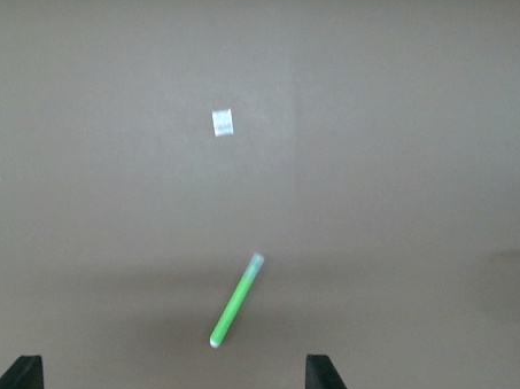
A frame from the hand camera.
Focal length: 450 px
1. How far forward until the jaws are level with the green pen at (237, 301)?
39.7 cm more.
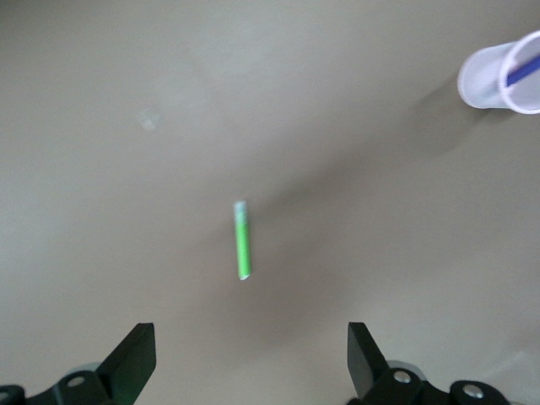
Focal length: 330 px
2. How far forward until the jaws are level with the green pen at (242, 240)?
35.8 cm more.
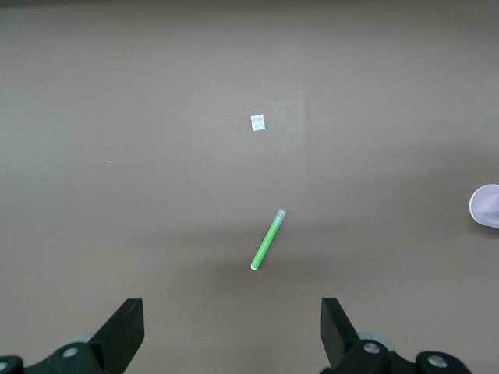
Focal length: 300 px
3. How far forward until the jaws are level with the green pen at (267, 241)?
42.2 cm more.
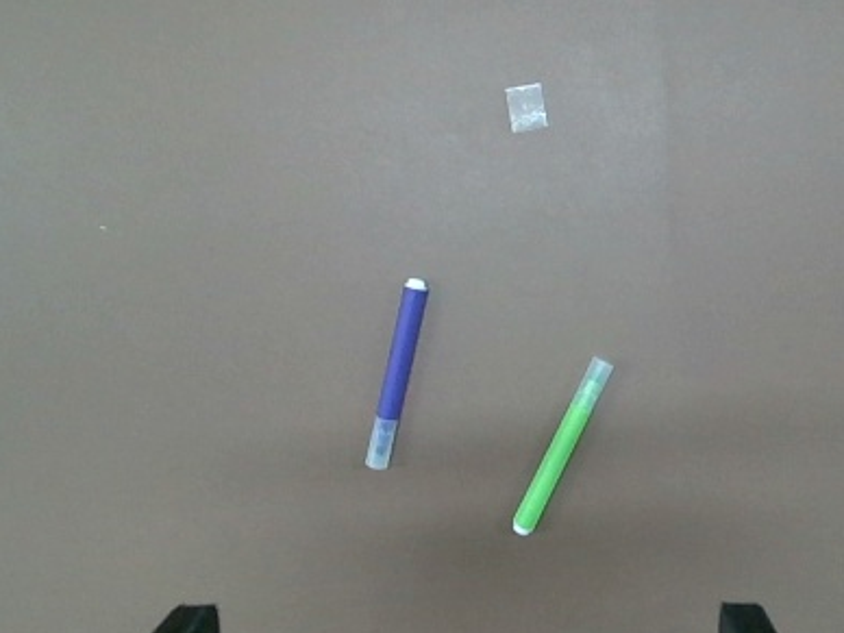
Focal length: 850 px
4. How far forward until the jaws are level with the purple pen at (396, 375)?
40.8 cm more.
